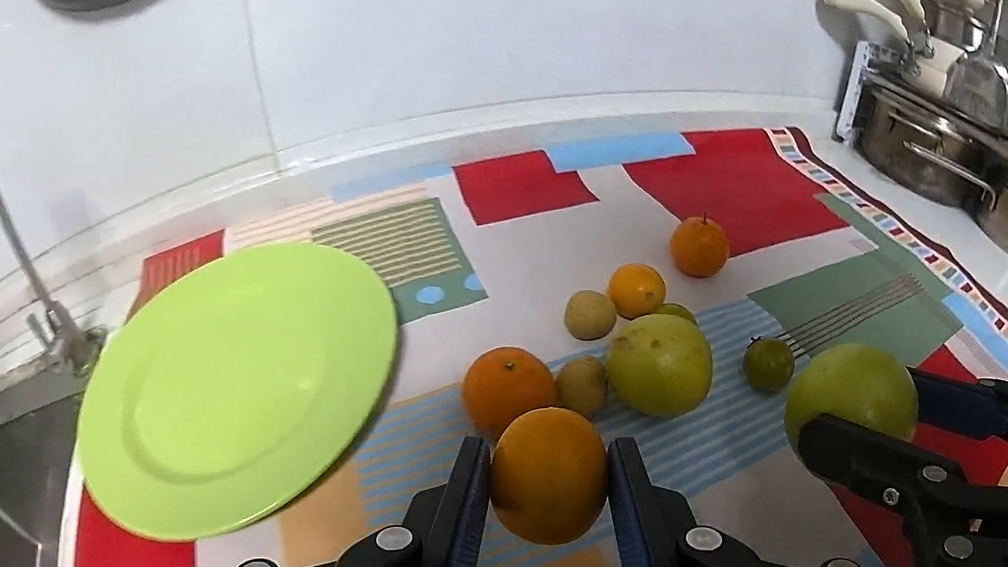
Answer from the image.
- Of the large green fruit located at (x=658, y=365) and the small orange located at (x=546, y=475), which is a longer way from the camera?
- the large green fruit
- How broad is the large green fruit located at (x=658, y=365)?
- 4.7 cm
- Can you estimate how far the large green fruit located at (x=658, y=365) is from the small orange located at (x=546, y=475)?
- 10.3 cm
